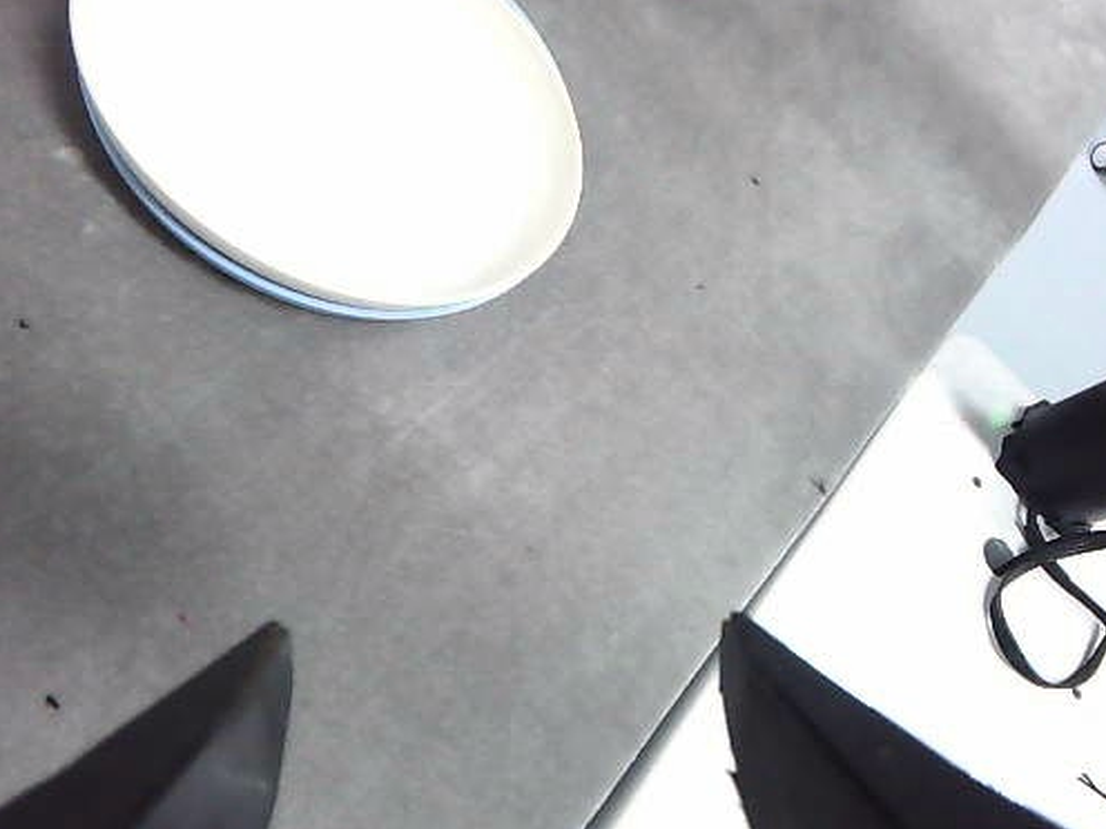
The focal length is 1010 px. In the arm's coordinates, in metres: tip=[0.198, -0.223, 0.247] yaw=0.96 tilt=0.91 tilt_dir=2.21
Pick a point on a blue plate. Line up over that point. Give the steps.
Blue plate: pixel (148, 201)
Spot straight below the gripper: (241, 826)
Gap right in the image ~ -0.059 m
Gap up in the image ~ 0.199 m
Image right, in the arm's axes = (cos(yaw), sin(yaw)) = (cos(0.96), sin(0.96)) = (0.574, 0.819)
Image up, in the arm's axes = (-sin(yaw), cos(yaw)) = (-0.819, 0.574)
Move = gap right * image right + gap up * image up = -0.059 * (0.574, 0.819) + 0.199 * (-0.819, 0.574) = (-0.197, 0.066) m
Target = tip + move = (0.198, -0.223) + (-0.197, 0.066) = (0.001, -0.157) m
Distance to move = sqrt((-0.197)**2 + 0.066**2) = 0.208 m
Lined up before moving (within 0.02 m)? 0.208 >= 0.02, so no
